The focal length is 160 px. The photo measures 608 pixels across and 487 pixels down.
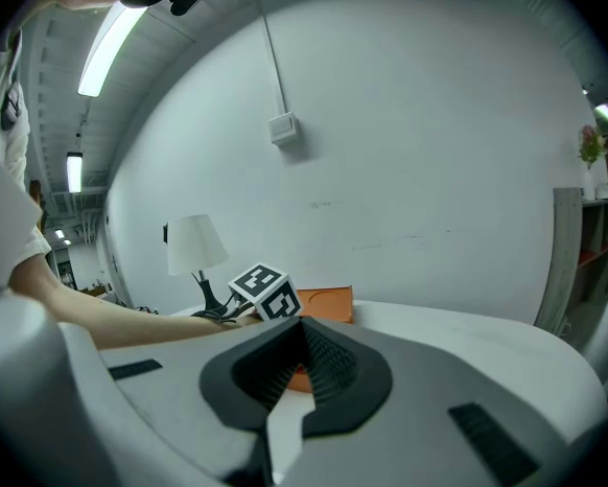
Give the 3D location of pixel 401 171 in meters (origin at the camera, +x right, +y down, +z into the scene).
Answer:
(0.278, -0.200, 0.384)

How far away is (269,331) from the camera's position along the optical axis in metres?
0.09

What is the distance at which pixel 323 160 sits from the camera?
44.3cm

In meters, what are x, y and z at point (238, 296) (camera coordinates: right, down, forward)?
(-0.092, 0.075, 0.208)

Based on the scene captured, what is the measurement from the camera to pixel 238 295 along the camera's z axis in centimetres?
20.8

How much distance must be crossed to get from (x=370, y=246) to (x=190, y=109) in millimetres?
1086

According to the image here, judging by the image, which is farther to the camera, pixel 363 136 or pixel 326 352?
pixel 363 136

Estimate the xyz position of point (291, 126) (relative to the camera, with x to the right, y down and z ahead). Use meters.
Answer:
(-0.034, -0.350, 0.406)

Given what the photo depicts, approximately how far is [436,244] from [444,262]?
0.226 feet

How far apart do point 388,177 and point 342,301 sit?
36.1 centimetres

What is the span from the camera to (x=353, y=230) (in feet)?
1.52

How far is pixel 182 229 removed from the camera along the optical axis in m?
0.40

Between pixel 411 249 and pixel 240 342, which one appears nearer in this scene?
pixel 240 342

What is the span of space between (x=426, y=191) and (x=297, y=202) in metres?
0.39

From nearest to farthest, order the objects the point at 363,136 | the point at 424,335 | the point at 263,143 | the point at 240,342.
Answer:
the point at 240,342, the point at 424,335, the point at 363,136, the point at 263,143

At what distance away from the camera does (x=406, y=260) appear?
1.411ft

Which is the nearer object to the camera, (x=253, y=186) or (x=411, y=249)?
(x=411, y=249)

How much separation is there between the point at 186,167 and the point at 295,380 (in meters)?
0.94

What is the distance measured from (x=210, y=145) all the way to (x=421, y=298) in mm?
1007

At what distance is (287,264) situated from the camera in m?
0.56

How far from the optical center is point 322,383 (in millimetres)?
78

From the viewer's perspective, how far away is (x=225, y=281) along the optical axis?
0.68 meters

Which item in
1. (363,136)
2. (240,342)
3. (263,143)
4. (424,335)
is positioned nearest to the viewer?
(240,342)
